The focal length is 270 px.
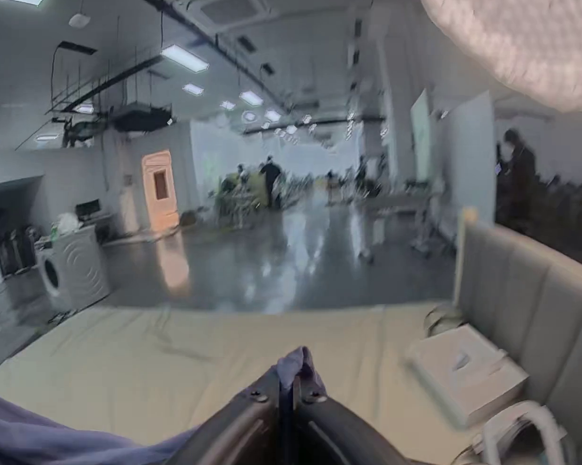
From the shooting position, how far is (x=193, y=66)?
4.313 meters

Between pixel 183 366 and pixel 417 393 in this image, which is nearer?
pixel 417 393

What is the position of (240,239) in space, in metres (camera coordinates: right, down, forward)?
(-0.922, 0.121, 4.844)

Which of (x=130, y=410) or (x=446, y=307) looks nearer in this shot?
(x=130, y=410)

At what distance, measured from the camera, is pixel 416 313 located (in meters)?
0.939

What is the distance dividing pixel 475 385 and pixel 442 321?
1.326ft

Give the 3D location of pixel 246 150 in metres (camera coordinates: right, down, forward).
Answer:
(-1.266, -2.417, 7.617)

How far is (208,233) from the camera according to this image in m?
5.766

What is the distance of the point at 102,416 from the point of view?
495 millimetres

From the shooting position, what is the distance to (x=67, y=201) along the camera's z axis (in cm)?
555.5

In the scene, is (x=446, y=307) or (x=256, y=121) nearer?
(x=446, y=307)

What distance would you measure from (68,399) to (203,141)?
24.685 feet

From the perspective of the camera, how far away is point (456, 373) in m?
0.512

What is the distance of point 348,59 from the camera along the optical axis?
6.598 meters

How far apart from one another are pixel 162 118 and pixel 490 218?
303.78 inches

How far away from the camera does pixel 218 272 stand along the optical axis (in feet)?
10.625

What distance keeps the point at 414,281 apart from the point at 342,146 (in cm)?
557.5

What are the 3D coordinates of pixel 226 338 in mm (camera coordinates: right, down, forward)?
(-237, 382, 908)

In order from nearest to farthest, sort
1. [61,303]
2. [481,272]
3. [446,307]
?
1. [481,272]
2. [446,307]
3. [61,303]

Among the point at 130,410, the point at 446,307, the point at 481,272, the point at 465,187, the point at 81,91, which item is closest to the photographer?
the point at 130,410

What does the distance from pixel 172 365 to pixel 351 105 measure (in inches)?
303.72

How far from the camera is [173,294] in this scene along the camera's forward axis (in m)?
2.629

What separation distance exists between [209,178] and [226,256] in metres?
4.232
